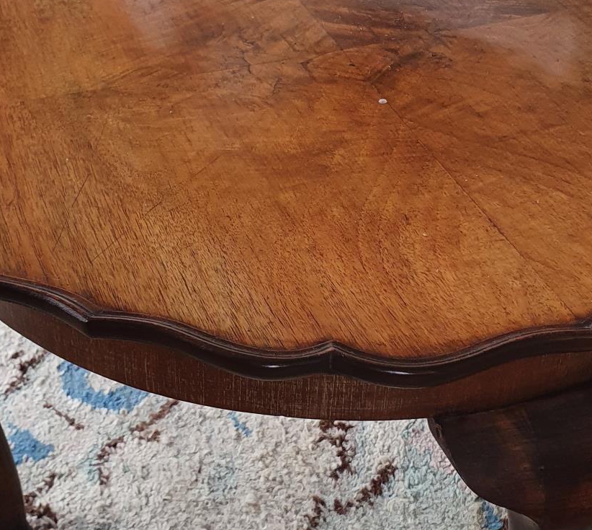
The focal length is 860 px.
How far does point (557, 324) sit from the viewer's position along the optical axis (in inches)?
16.2

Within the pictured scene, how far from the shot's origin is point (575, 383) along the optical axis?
0.48 m

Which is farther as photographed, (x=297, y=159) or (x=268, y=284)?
(x=297, y=159)

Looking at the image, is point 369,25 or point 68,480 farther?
point 68,480

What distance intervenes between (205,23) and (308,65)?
97 millimetres

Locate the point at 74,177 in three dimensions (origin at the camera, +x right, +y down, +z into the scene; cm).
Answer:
(-13, -5, 50)

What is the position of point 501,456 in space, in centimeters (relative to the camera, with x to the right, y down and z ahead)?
(11, 11, 46)

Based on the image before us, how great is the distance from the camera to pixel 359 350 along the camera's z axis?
403mm

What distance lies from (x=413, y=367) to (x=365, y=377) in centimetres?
2

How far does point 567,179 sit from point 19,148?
0.32 metres

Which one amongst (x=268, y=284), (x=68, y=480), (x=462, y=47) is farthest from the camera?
(x=68, y=480)

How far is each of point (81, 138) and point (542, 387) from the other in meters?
0.31

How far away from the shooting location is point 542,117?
0.55m

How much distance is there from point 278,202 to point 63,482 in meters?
0.47

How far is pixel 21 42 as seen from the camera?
624 mm

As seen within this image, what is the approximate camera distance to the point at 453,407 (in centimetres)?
45

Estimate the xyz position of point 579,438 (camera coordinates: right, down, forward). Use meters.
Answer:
(0.16, 0.10, 0.47)

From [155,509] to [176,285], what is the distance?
426mm

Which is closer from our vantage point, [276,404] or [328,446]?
[276,404]

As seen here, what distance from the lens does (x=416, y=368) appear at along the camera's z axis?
0.39 m

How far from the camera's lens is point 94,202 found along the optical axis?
1.59ft

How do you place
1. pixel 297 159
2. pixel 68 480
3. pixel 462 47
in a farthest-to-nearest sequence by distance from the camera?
pixel 68 480 → pixel 462 47 → pixel 297 159

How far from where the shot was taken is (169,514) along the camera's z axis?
2.59ft
